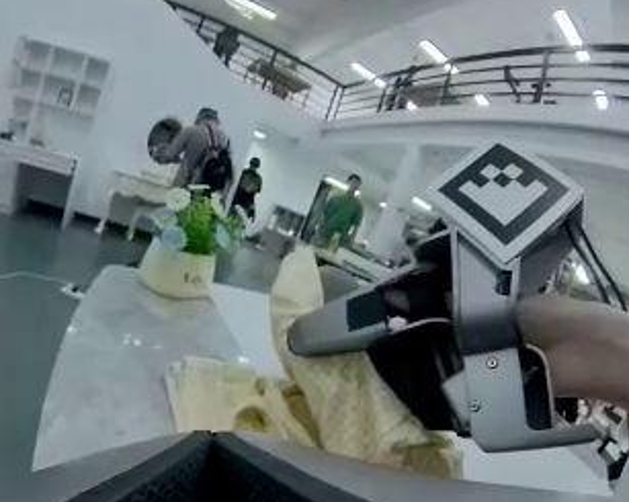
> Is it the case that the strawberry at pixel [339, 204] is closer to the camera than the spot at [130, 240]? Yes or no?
no strawberry visible
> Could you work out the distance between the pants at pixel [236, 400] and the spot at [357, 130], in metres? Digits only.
5.37
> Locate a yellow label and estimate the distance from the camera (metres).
yellow label not found
